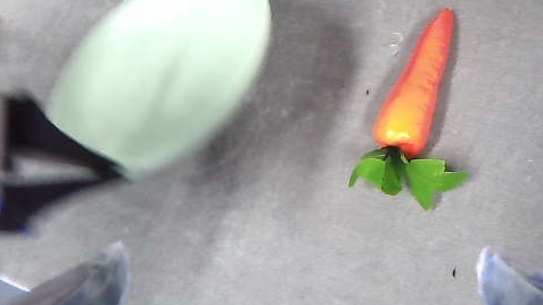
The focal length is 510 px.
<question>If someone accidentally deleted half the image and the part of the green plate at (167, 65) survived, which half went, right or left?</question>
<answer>Right</answer>
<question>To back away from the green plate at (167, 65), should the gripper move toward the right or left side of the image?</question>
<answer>Right</answer>
